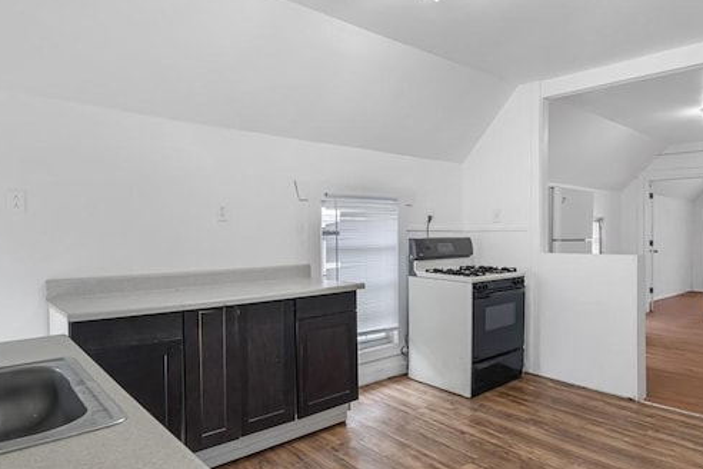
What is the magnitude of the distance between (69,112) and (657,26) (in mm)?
3327

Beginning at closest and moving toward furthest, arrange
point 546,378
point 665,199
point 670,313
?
1. point 546,378
2. point 670,313
3. point 665,199

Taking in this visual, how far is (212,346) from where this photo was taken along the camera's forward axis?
2370 millimetres

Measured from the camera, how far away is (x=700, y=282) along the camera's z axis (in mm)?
8671

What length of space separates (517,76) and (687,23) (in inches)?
49.1

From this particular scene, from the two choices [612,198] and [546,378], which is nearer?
[546,378]

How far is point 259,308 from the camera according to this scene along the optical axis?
253cm

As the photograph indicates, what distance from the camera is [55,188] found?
8.17 ft

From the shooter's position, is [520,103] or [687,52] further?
[520,103]

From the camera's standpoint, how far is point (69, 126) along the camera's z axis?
2.54 meters

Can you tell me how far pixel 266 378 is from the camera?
2.57 meters

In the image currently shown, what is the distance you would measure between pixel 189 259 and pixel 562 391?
9.19ft

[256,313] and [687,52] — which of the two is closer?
[256,313]

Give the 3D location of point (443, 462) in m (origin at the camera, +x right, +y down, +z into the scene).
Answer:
(0.49, 1.19, 2.43)

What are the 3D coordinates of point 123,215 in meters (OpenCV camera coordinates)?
(-1.23, -0.10, 2.68)

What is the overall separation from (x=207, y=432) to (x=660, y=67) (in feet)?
11.9

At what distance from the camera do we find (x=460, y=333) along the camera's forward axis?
3418mm

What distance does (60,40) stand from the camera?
7.56 ft

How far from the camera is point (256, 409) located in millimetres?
2530

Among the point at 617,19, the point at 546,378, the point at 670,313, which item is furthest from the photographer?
the point at 670,313

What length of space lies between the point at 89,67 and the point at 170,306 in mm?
1257

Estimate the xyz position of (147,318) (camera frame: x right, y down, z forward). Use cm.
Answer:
(-90, 37, 219)

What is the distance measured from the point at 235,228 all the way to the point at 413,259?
1481mm
